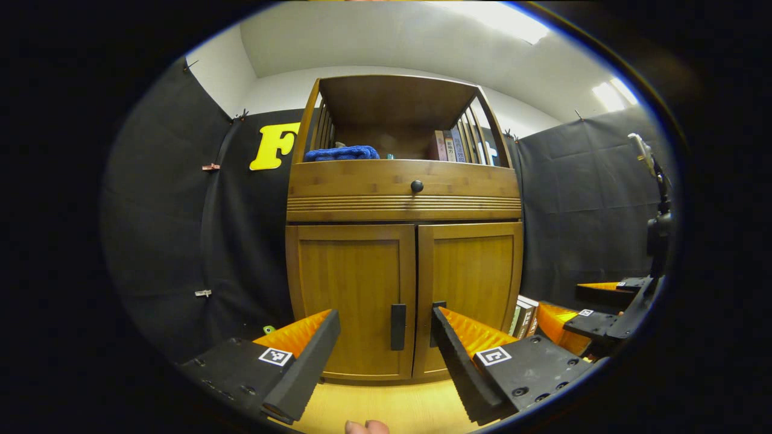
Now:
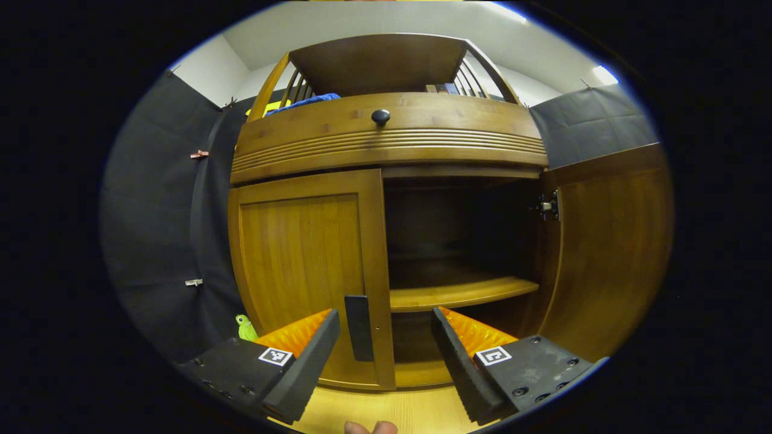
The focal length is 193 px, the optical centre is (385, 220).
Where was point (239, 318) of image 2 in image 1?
[266, 329]
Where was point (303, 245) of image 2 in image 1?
[357, 272]
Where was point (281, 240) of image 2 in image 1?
[340, 269]
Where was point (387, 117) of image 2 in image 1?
[421, 187]
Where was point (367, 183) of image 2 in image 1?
[405, 233]
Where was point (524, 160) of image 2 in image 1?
[505, 216]
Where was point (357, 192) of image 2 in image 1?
[398, 239]
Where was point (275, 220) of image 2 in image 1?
[333, 256]
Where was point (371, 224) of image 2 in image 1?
[407, 260]
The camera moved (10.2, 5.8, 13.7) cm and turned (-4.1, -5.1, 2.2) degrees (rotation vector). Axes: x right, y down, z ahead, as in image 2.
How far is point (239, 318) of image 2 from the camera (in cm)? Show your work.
Same point in image 1: (266, 329)
Lens distortion: too large to triangulate
Estimated depth ≈ 38.4 cm
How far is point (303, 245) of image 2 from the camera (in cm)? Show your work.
Same point in image 1: (357, 272)
Lens distortion: too large to triangulate
Estimated depth ≈ 26.3 cm
